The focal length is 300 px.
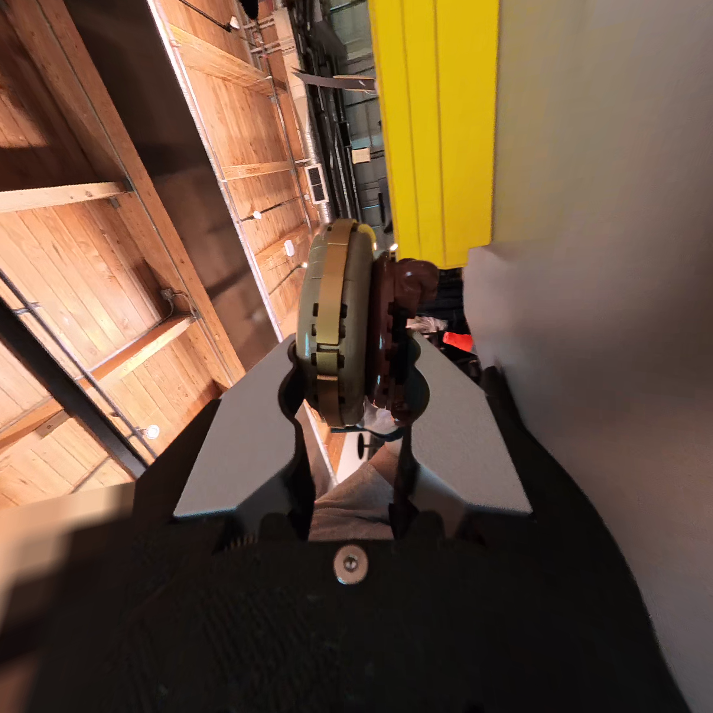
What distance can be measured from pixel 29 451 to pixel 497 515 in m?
3.07

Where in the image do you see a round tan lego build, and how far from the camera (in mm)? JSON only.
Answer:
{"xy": [335, 328], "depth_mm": 105}

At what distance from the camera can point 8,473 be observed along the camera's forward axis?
193.2cm

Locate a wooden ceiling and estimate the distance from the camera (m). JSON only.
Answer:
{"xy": [116, 193], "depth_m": 2.473}

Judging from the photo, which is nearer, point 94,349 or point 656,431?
point 656,431

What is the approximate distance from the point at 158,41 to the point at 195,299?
1975mm

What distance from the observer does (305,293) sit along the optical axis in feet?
0.36

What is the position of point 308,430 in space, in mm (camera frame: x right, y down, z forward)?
(-674, 1025, 4161)

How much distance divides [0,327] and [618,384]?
2.56 meters

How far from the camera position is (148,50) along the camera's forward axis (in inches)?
83.98

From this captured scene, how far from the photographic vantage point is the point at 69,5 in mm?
2001

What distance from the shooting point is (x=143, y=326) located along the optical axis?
294.7 cm

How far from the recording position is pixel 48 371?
6.008 feet

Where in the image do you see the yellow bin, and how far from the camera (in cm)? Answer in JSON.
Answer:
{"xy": [436, 134], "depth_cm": 28.2}

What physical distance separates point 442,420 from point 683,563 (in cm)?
9.6

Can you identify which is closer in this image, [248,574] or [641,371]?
[248,574]

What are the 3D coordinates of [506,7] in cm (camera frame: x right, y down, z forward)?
(11.5, -26.6, 22.8)

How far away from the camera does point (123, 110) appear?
232.2 cm

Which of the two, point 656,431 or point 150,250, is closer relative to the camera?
point 656,431

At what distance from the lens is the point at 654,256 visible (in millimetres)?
100
